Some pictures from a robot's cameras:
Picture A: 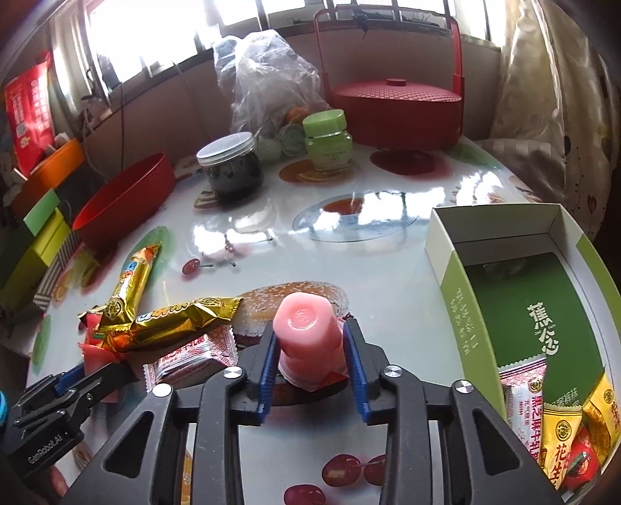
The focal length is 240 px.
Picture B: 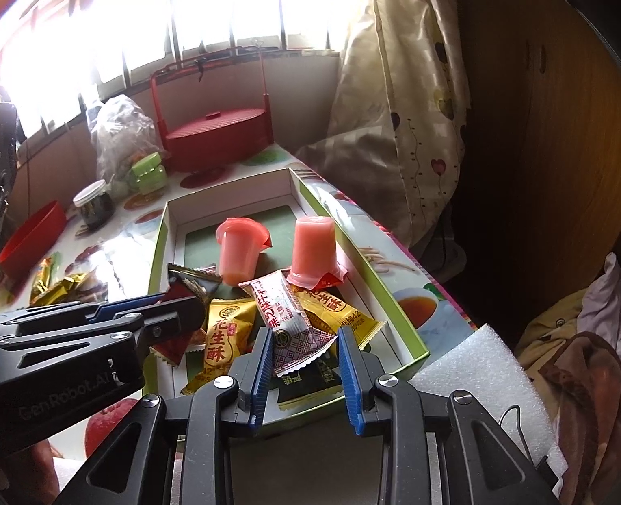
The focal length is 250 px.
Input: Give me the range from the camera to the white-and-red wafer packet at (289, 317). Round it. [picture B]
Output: The camera is 12 centimeters from the white-and-red wafer packet at (289, 317).
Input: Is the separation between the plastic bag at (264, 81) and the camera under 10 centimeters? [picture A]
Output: No
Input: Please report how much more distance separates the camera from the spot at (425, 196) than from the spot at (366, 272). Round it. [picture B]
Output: The spot at (425, 196) sits 37 centimeters further back.
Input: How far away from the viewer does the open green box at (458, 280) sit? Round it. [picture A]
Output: It's roughly 11 centimeters from the lens.
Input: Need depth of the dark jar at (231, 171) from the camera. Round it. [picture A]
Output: 24 centimeters or so.
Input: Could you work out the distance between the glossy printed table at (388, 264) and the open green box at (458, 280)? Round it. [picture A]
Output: I get 6 centimeters.
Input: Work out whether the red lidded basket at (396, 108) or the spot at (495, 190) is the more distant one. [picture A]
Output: The red lidded basket at (396, 108), by depth.
